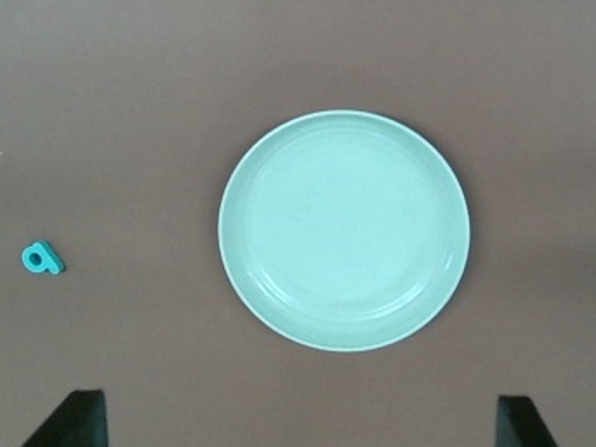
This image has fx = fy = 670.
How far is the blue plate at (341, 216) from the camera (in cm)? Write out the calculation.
Actual size ≈ 19.6 cm
Edges: (220, 230), (468, 230)
Size in the image = 468 - 220 = 248 px
Distance = focal length * actual size / size in the image = 670 * 19.6 / 248 = 53.0 cm
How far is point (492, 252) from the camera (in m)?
0.542
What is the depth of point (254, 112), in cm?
53.1
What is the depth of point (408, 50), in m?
0.513
